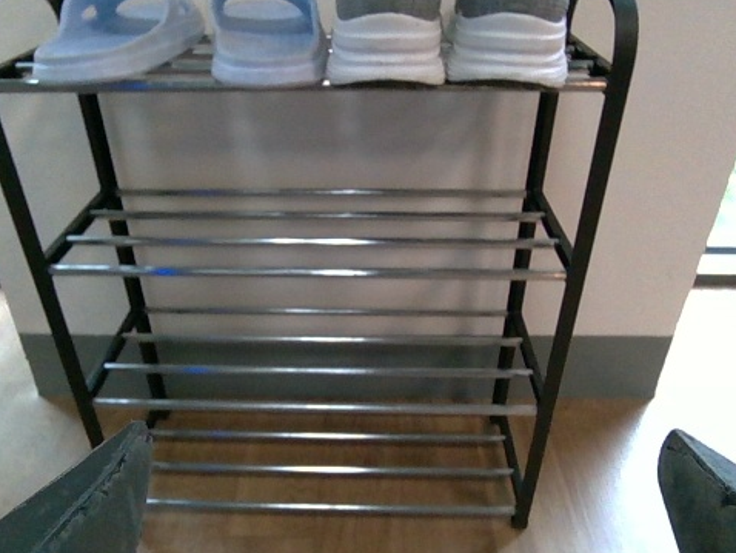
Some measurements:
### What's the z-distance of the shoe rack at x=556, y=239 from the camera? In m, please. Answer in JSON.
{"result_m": 0.581}

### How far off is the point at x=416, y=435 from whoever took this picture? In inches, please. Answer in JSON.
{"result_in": 31.6}

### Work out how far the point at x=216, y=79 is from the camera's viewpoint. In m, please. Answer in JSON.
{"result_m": 0.457}

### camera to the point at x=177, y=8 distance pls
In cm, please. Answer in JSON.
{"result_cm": 49.8}

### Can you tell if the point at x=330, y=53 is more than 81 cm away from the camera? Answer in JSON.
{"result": false}

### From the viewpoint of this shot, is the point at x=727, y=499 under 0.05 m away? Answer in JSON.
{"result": false}

